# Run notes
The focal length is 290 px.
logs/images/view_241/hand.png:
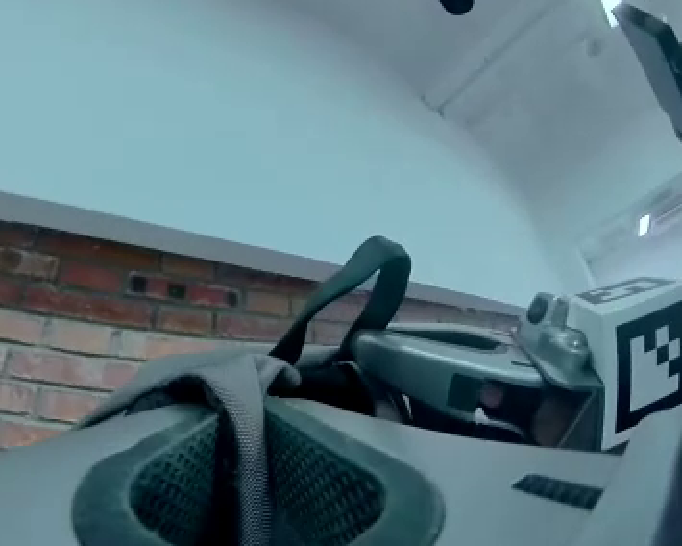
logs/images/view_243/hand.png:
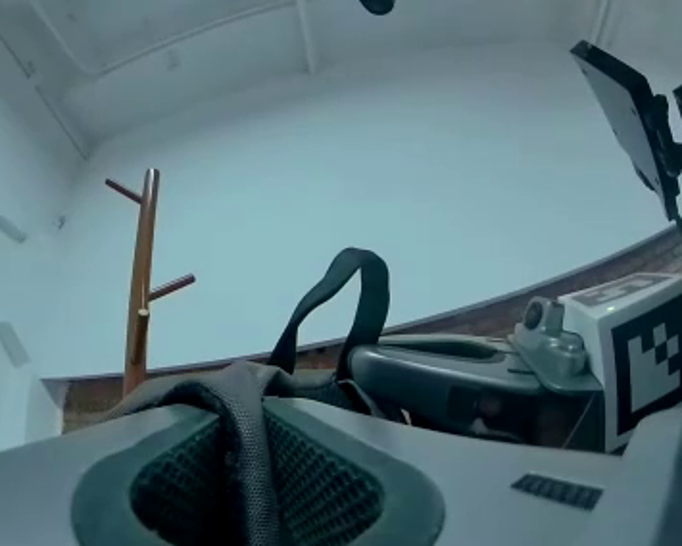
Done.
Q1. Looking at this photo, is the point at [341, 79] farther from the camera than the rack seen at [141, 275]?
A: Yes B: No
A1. A

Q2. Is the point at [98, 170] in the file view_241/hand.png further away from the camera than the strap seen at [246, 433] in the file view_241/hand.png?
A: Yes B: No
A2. A

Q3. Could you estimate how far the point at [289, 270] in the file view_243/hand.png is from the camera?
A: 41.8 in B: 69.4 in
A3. A

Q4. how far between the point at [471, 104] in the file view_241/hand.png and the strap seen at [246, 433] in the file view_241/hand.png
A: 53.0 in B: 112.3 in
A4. B

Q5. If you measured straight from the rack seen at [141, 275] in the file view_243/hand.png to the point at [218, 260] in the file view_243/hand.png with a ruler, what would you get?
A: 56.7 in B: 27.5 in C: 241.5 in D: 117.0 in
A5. B

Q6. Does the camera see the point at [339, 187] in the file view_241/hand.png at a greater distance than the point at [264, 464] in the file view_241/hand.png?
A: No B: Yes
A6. B

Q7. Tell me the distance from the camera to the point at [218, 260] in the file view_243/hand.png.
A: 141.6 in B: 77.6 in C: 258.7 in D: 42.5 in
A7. D

